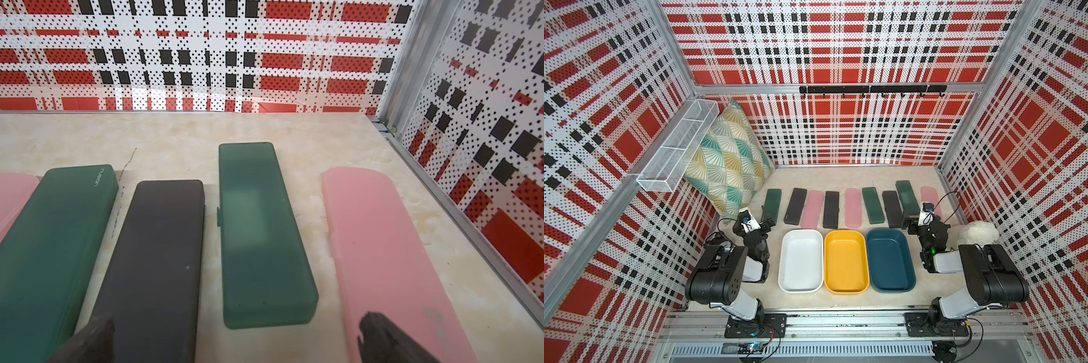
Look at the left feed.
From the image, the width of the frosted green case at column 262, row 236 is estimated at 3 inches.
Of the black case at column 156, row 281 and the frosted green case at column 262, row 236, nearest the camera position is the black case.
